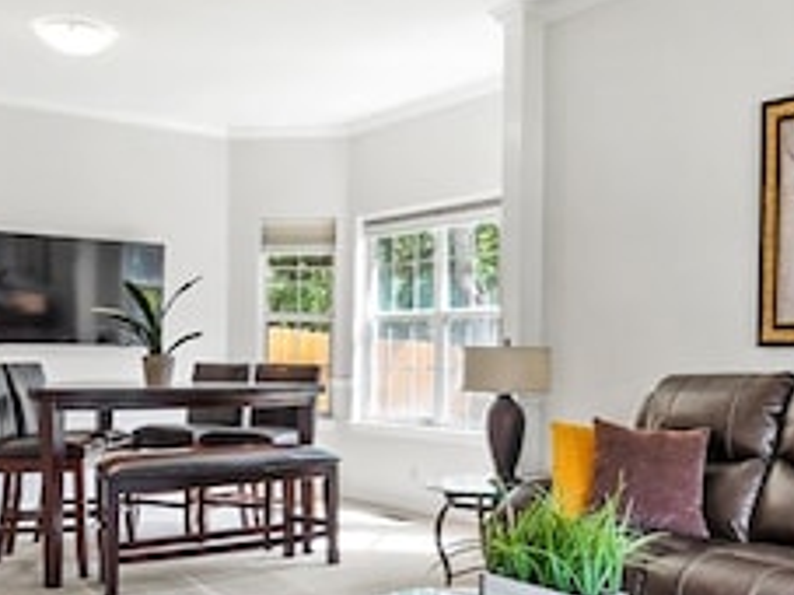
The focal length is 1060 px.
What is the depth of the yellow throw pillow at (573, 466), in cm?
405.3
